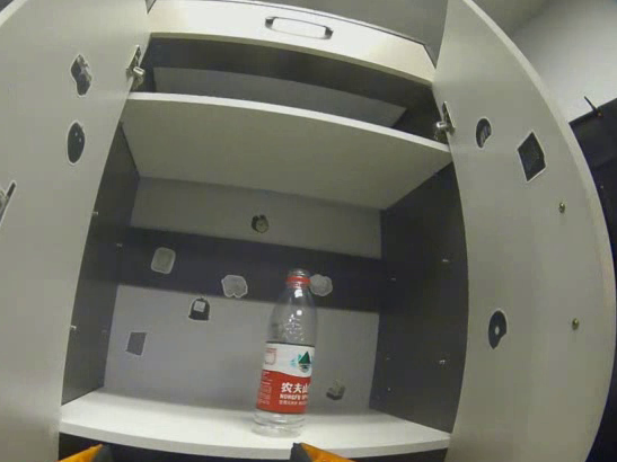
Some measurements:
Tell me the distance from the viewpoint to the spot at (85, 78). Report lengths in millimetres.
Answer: Roughly 250 millimetres.
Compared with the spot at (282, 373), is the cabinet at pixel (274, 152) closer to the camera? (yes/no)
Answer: no
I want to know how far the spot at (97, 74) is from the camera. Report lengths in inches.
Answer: Roughly 11 inches from the viewpoint.
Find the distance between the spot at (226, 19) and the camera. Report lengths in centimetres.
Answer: Somewhere near 48 centimetres.
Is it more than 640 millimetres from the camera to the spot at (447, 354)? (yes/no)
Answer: no
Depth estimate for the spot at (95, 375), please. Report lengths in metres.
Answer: It's 0.44 metres away.
